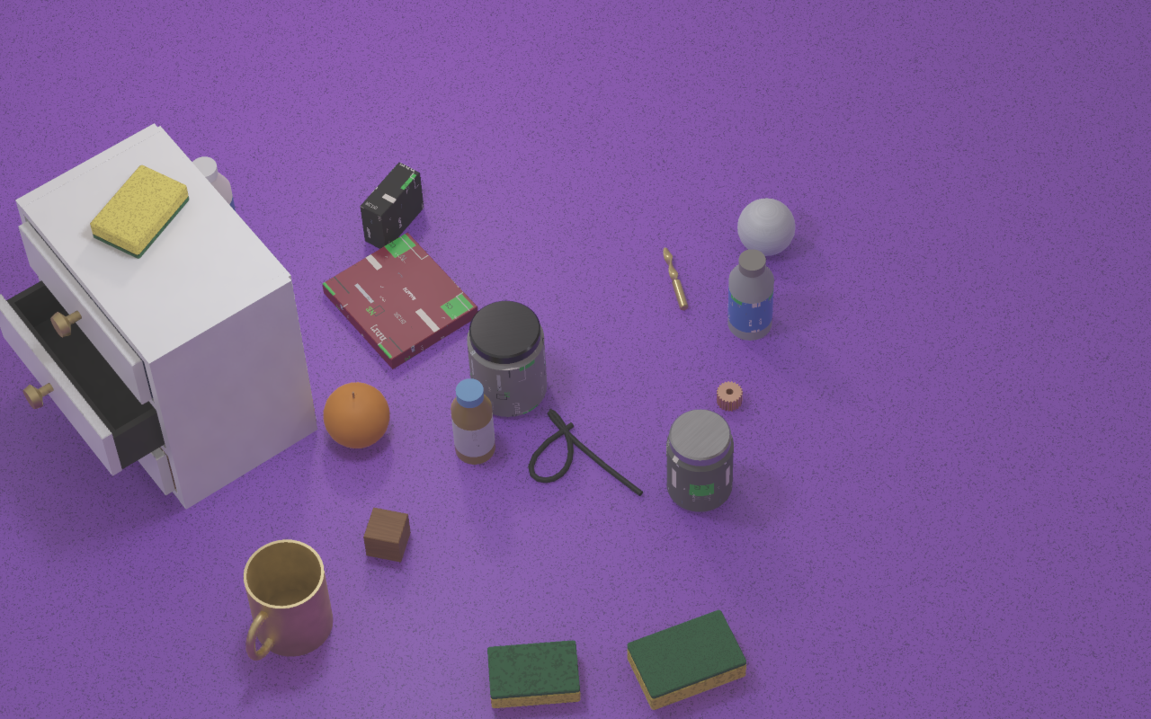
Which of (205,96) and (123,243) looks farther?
(205,96)

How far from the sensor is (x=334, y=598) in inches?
121.69

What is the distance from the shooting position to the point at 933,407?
321.4 centimetres

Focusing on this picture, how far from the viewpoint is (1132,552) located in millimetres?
3097

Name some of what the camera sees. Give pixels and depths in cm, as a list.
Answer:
- box (400, 300): 329.7 cm
- sponge (686, 660): 299.9 cm

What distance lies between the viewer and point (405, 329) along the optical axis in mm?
3273

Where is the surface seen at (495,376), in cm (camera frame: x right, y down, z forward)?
(-8.7, 1.8, 315.4)

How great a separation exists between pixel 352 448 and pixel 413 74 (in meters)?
0.56

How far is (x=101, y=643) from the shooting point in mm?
3066

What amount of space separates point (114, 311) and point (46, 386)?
0.16 m

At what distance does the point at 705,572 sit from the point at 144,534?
61.4cm

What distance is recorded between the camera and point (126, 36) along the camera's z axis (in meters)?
3.57

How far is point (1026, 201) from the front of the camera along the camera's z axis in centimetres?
338.2

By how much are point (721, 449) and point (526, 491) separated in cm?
23.7

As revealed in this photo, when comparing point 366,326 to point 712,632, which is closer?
point 712,632

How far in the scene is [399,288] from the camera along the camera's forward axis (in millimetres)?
3306

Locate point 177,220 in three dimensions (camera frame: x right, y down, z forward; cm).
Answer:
(-42.1, -14.7, 304.8)

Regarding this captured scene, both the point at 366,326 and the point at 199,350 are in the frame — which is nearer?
the point at 199,350
